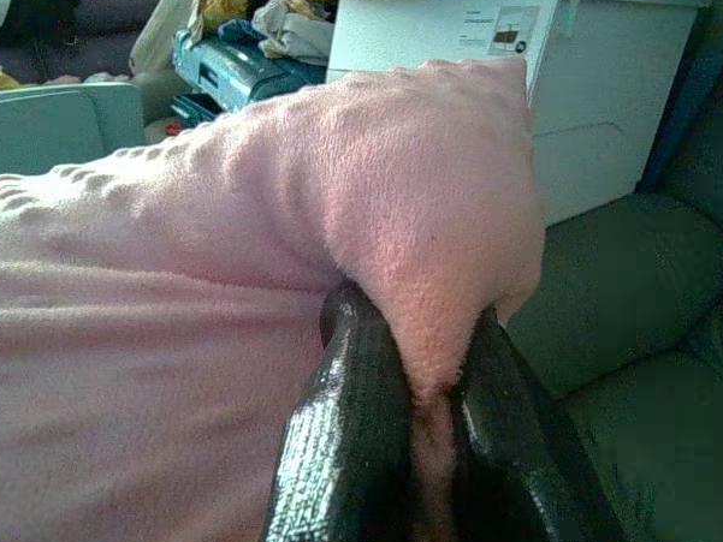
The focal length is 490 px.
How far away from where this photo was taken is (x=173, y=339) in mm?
108

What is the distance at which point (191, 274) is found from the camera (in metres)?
0.12

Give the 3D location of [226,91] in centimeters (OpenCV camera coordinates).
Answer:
(-24.2, -32.1, 88.0)

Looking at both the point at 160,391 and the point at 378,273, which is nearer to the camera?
the point at 378,273

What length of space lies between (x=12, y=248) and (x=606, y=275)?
62.3 cm

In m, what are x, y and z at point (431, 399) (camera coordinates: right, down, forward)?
(0.009, 0.018, 0.067)

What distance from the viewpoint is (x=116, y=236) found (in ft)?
0.41

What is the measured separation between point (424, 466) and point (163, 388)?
0.190 feet

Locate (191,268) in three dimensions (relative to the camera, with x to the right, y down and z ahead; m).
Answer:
(-0.041, -0.001, 0.119)

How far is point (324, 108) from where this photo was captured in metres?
0.11

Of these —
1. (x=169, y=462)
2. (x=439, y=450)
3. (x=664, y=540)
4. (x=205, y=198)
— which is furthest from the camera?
(x=664, y=540)

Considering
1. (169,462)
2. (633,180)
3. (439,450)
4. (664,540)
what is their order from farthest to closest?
(633,180), (664,540), (169,462), (439,450)

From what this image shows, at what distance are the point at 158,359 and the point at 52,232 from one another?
5.7 cm

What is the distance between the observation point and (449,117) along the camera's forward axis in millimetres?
94

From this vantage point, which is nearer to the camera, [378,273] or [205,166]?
[378,273]

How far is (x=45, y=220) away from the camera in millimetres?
136

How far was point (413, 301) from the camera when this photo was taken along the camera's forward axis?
0.233 ft

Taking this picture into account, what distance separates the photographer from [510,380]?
6.4cm

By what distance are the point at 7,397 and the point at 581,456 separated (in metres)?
0.10

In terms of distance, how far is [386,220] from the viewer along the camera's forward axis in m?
0.08

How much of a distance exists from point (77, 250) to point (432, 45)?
0.51 metres

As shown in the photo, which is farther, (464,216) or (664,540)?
(664,540)

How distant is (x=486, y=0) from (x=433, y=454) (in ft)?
1.76
